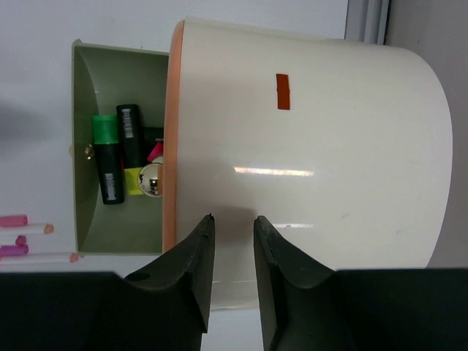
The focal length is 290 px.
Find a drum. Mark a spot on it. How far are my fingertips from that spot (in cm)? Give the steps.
Where the fingertips would meet: pixel (233, 221), depth ≈ 14.9 cm
Drum: pixel (314, 139), depth ≈ 15.1 cm
Ahead = object depth - fingertip depth = 15.1 - 14.9 = 0.2 cm
Right of the fingertips ≈ 4.3 cm
Down from the fingertips ≈ -4.3 cm
Straight-line distance = sqrt(ahead^2 + right^2 + down^2) = sqrt(0.2^2 + 4.3^2 + (-4.3)^2) = 6.1 cm
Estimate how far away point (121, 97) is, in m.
0.334
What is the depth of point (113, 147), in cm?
32.8
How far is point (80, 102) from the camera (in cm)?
28.8
